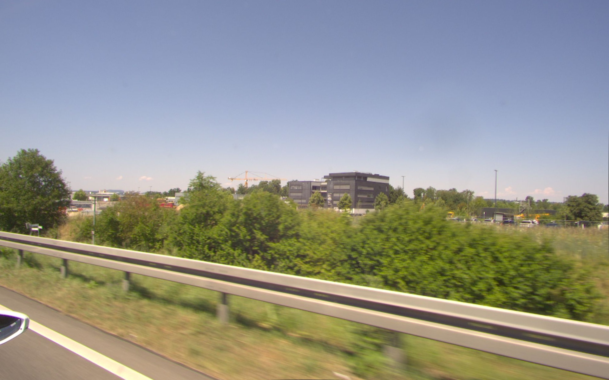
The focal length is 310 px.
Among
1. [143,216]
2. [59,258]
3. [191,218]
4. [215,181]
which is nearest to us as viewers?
[59,258]

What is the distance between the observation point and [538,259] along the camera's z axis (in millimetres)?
10463

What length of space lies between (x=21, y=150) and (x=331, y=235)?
110 feet

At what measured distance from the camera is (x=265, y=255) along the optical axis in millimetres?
16577

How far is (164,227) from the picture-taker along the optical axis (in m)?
22.7

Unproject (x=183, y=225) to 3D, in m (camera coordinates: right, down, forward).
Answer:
(-7.68, 1.80, 19.63)

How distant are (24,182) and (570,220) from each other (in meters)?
90.8

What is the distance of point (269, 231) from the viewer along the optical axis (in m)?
16.8

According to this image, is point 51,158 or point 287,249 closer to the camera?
point 287,249

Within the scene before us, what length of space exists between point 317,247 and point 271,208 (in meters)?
3.35

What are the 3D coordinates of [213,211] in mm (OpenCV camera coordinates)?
(-5580, 934, 18946)

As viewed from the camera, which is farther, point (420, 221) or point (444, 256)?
point (420, 221)

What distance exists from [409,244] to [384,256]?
1152mm

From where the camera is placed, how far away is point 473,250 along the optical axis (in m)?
11.4

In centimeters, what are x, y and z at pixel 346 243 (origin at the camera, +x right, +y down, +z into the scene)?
(194, 212, 1438)

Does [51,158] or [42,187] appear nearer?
[51,158]

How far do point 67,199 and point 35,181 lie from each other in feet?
11.1

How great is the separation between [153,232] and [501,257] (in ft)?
73.8

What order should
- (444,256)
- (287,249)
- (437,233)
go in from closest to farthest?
1. (444,256)
2. (437,233)
3. (287,249)

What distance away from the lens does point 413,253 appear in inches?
513

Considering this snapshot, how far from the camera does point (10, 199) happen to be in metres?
29.7

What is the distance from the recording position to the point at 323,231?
15209 mm

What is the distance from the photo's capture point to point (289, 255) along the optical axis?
1606cm
